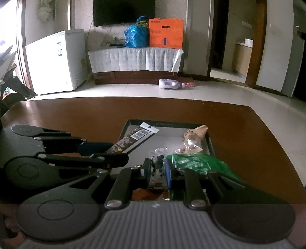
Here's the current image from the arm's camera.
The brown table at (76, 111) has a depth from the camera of 0.4m.
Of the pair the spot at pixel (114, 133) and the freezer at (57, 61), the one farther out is the freezer at (57, 61).
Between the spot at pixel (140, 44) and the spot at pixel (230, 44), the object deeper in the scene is the spot at pixel (230, 44).
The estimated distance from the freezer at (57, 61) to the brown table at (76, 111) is 1.6m.
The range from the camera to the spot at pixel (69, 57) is 1.4m.
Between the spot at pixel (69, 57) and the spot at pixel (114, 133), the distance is 1.7m.
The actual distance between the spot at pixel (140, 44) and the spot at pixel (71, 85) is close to 1.0m.
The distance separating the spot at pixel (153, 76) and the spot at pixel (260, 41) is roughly 2.0m.
